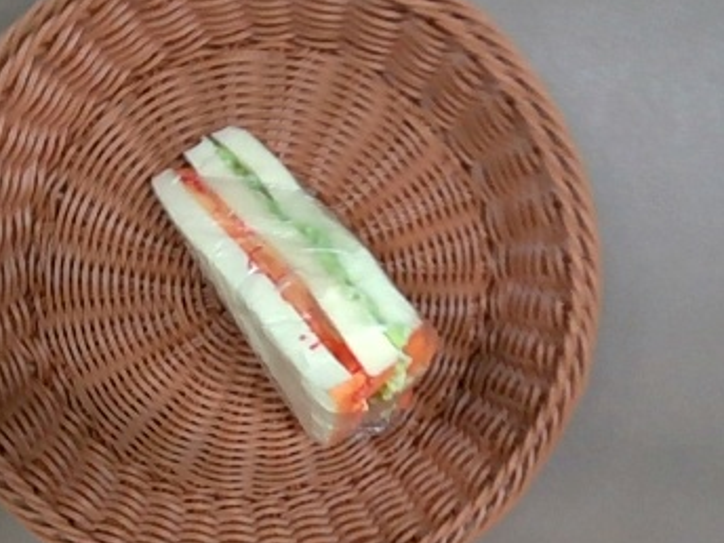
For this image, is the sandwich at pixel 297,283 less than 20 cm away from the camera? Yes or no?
no
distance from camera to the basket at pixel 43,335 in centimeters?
Looks like 37.6 cm.
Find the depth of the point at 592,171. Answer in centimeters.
The camera is 40.6 cm from the point at 592,171.
